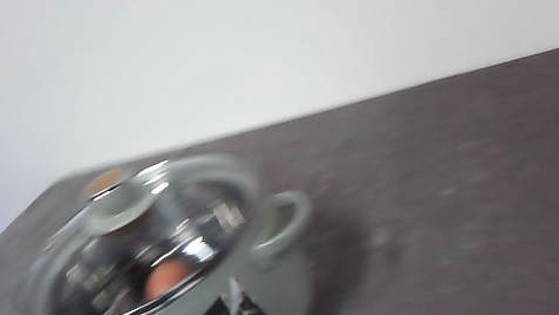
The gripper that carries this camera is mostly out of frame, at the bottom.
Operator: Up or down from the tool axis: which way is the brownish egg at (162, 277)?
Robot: down
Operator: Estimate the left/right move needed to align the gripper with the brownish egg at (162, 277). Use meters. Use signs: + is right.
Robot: -0.066
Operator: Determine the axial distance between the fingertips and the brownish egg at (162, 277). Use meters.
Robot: 0.320
